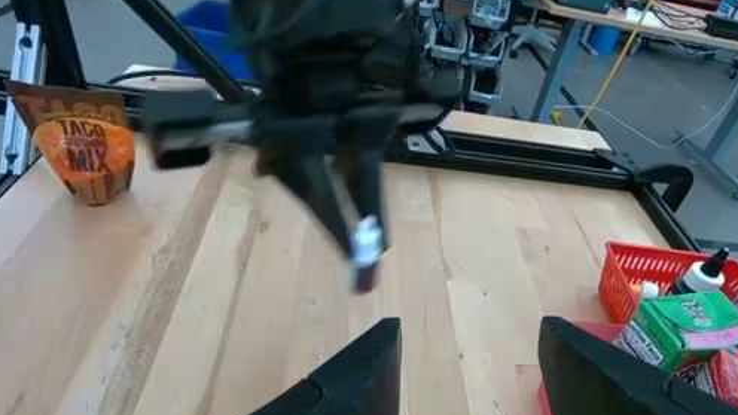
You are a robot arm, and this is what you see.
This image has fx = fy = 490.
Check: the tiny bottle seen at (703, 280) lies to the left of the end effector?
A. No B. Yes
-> A
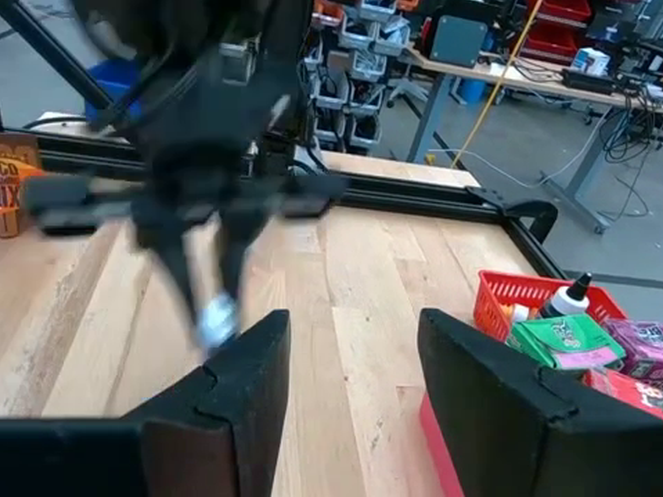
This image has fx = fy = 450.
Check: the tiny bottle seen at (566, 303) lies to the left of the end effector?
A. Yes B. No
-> B
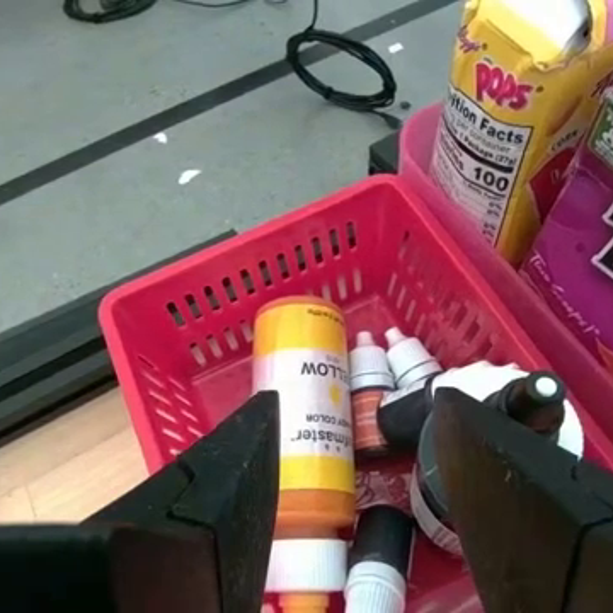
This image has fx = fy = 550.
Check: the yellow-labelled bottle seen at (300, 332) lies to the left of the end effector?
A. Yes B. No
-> A
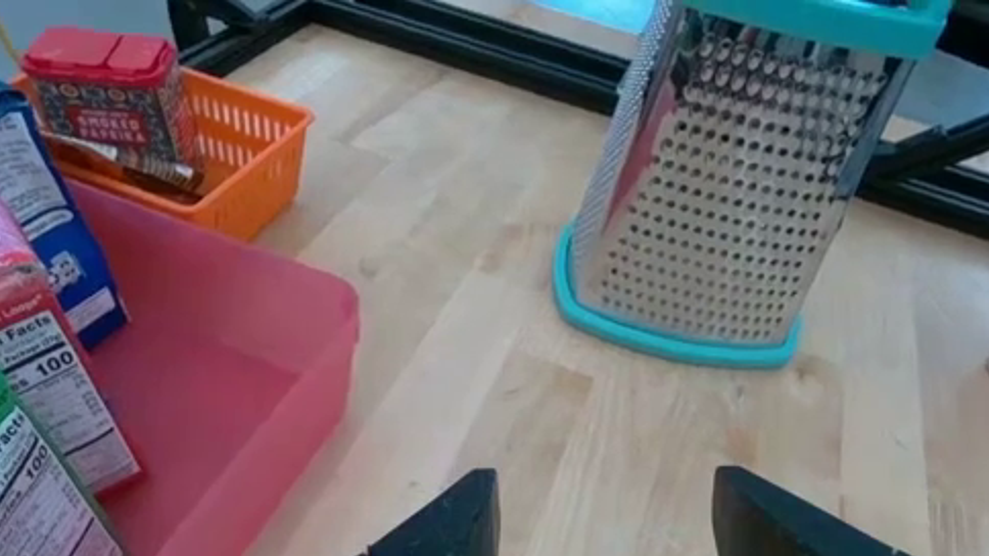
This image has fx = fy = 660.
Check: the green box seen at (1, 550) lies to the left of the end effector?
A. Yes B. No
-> A
